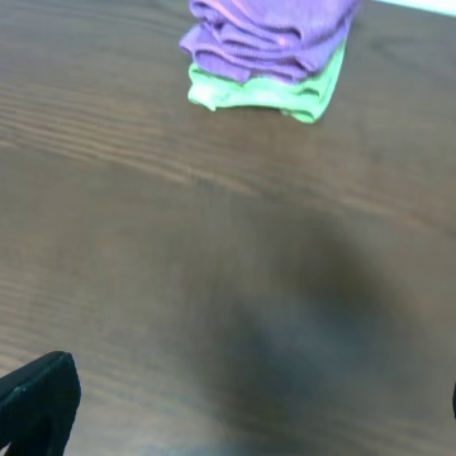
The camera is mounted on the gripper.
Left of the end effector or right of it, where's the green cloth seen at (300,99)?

right

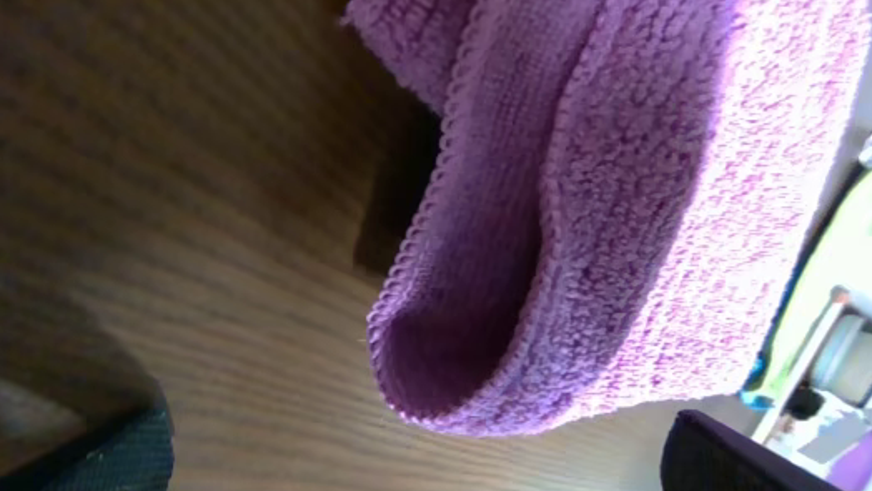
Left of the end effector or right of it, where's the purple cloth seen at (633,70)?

right

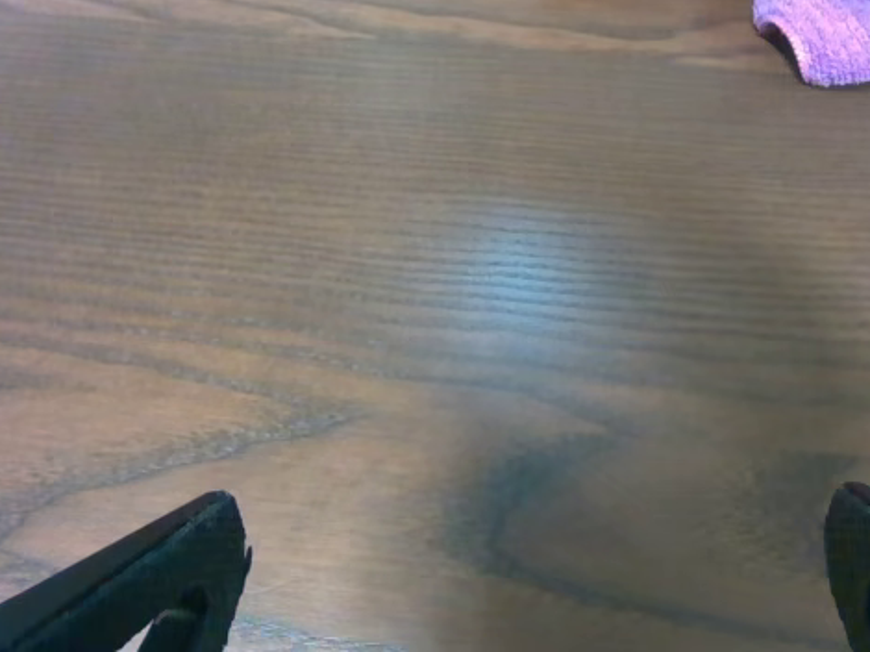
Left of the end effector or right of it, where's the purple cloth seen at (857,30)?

right

